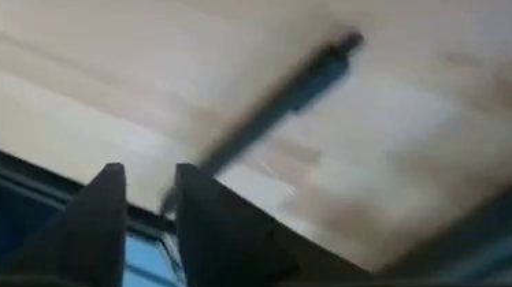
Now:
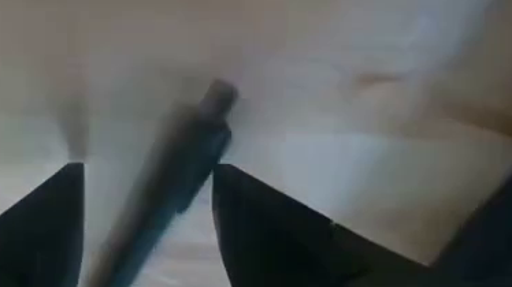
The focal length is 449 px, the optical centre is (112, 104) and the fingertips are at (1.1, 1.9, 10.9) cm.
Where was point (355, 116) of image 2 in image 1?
[440, 83]
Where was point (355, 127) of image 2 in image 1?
[438, 91]
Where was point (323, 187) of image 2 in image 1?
[402, 127]
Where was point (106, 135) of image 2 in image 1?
[265, 46]
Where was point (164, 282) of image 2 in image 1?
[263, 166]
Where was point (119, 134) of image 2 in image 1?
[275, 47]
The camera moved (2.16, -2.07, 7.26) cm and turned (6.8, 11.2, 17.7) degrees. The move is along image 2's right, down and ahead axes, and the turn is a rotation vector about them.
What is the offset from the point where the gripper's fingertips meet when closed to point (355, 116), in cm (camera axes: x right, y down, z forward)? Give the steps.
In image 1: (440, 83)
Lens distortion: small
With the camera's turn undone = (440, 83) rotated by (-6.8, -11.2, -17.7) degrees = (309, 60)
Shift in y = 60 − 116 = -56 px
Pixels from centre = 60 − 104 = -44 px
Depth = (focal length × move down − pixels from centre × move ahead) / shift = (449 × (-2.07) − (-44) × 7.26) / (-56) = (-929.43 − (-319.44)) / (-56) = -609.99 / (-56) = 10.9 cm
Right of the camera = (x − centre x) × depth / focal length = (355 − 112) × 10.9 / 449 = 5.9 cm
Down from the camera = (y − centre y) × depth / focal length = (116 − 104) × 10.9 / 449 = 0.3 cm
Offset = (right, down, depth) − fingertips = (5.9, 0.3, 10.9) − (1.1, 1.9, 10.9) = (4.8, -1.6, 0.0) cm
Between the fingers? maybe
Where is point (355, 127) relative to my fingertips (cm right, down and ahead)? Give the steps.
In image 1: (438, 91)
Lens distortion: small
With the camera's turn undone = (438, 91) rotated by (-6.8, -11.2, -17.7) degrees = (310, 67)
Shift in y = 67 − 127 = -60 px
Pixels from centre = 67 − 104 = -37 px
Depth = (focal length × move down − pixels from centre × move ahead) / shift = (449 × (-2.07) − (-37) × 7.26) / (-60) = (-929.43 − (-268.62)) / (-60) = -660.81 / (-60) = 11.0 cm
Right of the camera = (x − centre x) × depth / focal length = (355 − 112) × 11.0 / 449 = 6.0 cm
Down from the camera = (y − centre y) × depth / focal length = (127 − 104) × 11.0 / 449 = 0.6 cm
Offset = (right, down, depth) − fingertips = (6.0, 0.6, 11.0) − (1.1, 1.9, 10.9) = (4.9, -1.3, 0.1) cm
Between the fingers? maybe
